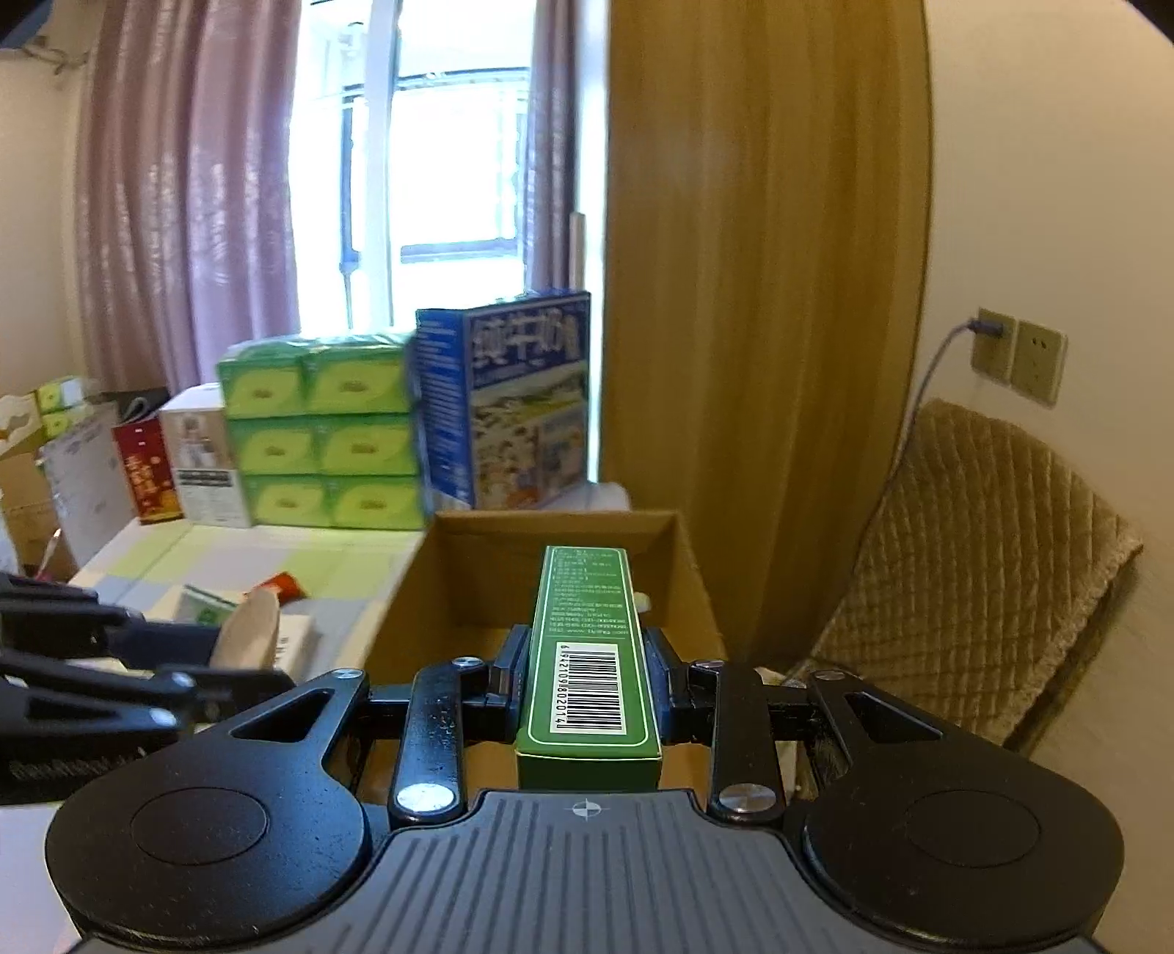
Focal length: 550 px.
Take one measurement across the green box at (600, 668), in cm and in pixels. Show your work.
True size ≈ 2.3 cm
Endpoints: (529, 668), (646, 668)
Apparent size = 646 - 529 = 117 px
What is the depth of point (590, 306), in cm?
69.9
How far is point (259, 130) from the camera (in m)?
1.118
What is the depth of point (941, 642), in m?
0.593
